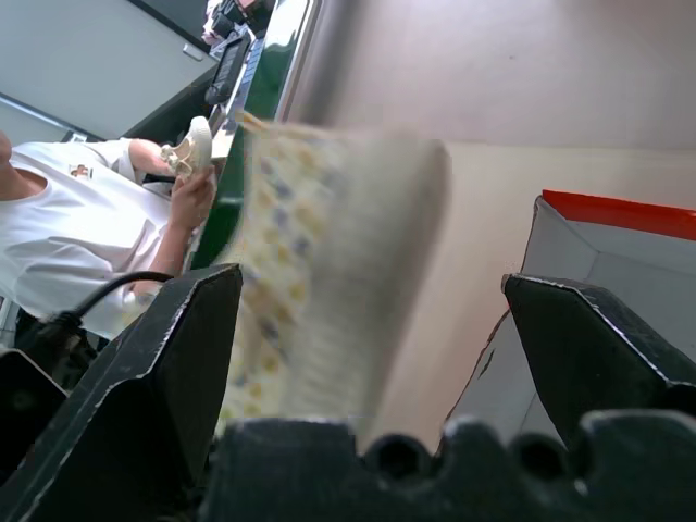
Query: How much farther from the camera is pixel <456, 29> than pixel <206, 442>?
Result: 0.315 m
Query: need distance the person at <77, 228> to pixel <375, 76>
Result: 0.732 m
Query: Find the distance between the person at <77, 228> and the camera.
Result: 0.872 m
Query: what is distance between pixel <39, 198> and pixel <33, 234>
Result: 0.084 m
Query: Range to pixel <375, 76>?
Result: 0.445 m
